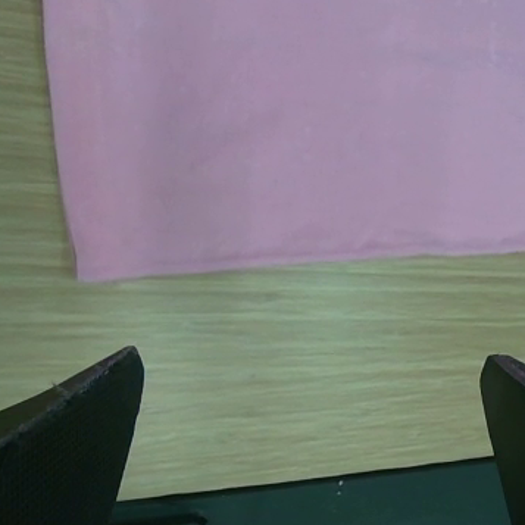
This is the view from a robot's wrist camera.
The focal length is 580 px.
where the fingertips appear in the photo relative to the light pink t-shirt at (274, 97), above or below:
below
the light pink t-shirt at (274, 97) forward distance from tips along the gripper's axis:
19.1 cm
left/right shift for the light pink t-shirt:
left by 2.4 cm
